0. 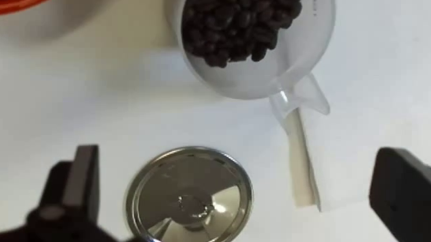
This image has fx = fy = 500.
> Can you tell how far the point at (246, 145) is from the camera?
About 37.7 cm
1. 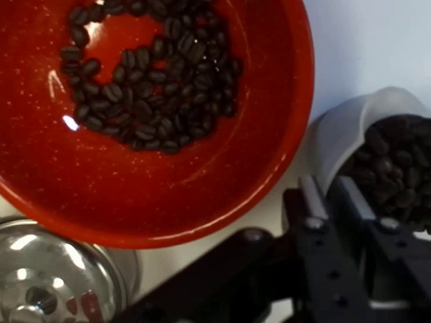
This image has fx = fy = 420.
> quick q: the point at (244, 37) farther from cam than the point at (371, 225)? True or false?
True
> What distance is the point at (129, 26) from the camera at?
About 22.1 cm
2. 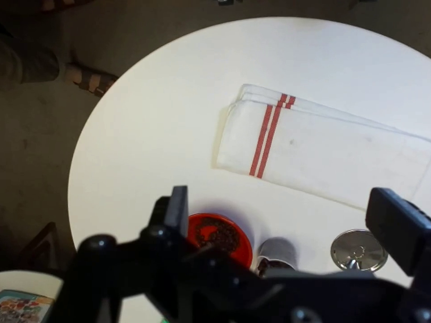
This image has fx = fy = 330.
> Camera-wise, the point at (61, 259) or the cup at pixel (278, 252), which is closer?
The cup at pixel (278, 252)
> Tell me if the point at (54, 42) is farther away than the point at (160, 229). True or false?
True
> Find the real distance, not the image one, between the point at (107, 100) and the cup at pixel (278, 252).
About 44.5 cm
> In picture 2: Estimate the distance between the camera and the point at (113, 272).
About 9.7 cm
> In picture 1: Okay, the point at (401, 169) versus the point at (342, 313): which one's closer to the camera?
The point at (342, 313)
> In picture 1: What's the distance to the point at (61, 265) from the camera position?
About 23.5 cm
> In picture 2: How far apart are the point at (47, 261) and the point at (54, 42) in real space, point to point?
About 159.9 cm
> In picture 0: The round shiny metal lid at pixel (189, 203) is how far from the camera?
About 38.1 cm
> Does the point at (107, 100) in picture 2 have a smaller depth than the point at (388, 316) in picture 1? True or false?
False
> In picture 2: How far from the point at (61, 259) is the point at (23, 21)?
About 161.1 cm
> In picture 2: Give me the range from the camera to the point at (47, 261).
About 242.7 cm
